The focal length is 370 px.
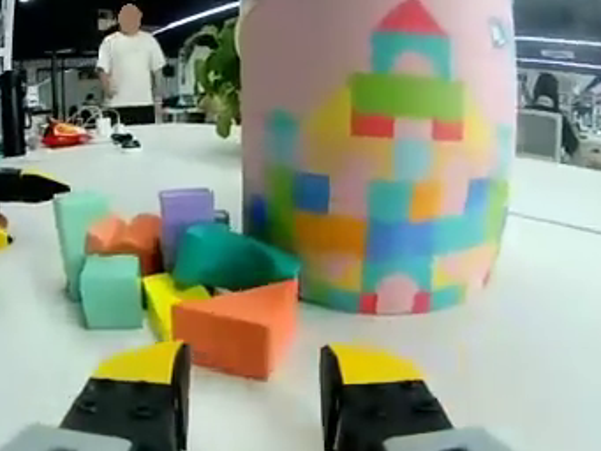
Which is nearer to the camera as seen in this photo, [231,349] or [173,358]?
[173,358]

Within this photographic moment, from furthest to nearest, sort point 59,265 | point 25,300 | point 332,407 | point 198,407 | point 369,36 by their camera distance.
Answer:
point 59,265 > point 25,300 > point 369,36 > point 198,407 > point 332,407

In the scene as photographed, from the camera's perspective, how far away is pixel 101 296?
0.160 metres

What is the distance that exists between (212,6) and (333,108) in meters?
5.422

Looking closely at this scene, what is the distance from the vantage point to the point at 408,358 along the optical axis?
6.46 inches

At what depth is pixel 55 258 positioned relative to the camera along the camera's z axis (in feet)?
0.769

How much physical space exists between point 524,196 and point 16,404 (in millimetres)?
564

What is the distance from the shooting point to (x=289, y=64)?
0.176 m

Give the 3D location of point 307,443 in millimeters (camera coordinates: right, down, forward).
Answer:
(5, 78, 117)

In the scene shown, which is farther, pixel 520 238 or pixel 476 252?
pixel 520 238

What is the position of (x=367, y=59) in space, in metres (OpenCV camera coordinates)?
(0.033, -0.076, 0.158)

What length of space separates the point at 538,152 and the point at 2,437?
2842 mm

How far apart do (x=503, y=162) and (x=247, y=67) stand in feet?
0.537

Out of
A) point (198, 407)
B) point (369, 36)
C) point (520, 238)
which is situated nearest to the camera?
point (198, 407)

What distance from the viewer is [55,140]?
843 millimetres

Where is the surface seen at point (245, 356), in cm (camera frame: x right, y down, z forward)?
(-2.1, 5.4, 14.5)

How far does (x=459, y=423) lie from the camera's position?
0.400ft

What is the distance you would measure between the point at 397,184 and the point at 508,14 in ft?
0.420

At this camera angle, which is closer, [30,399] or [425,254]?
[30,399]

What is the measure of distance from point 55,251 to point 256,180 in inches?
6.84

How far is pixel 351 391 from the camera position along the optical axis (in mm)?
88

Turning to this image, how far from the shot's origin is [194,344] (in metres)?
0.149

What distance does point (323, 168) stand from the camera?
18.1cm
